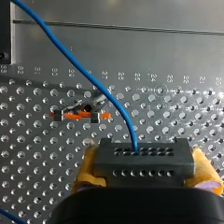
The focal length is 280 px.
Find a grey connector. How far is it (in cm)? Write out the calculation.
Pixel: (144, 159)
Edge pixels: (93, 162), (193, 162)
Span in pixels = 193 - 93 = 100 px
Physical span ≈ 4.2 cm
Distance from the camera = focal length · physical span / span in pixels = 280 · 4.2 / 100 = 11.8 cm
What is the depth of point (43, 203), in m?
0.365
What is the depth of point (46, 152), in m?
0.354
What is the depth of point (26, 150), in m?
0.353
